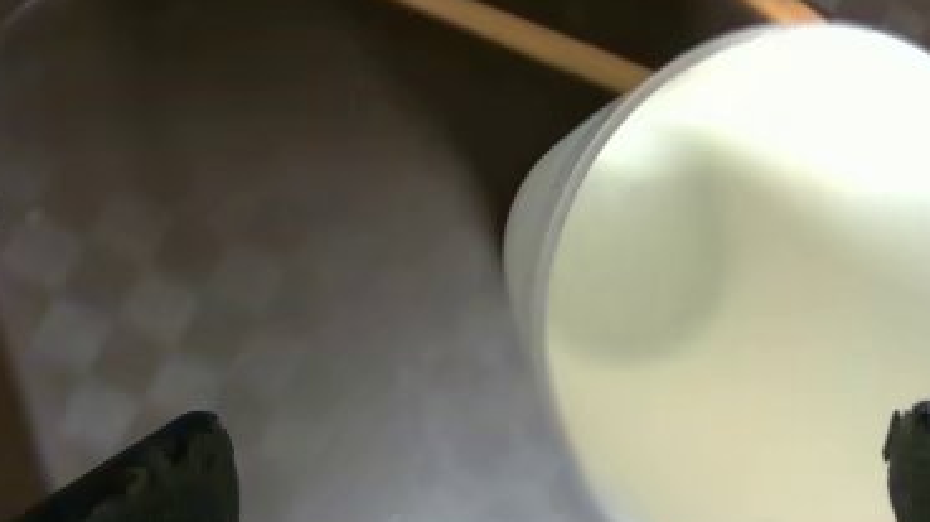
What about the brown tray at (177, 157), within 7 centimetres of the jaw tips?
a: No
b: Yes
a: No
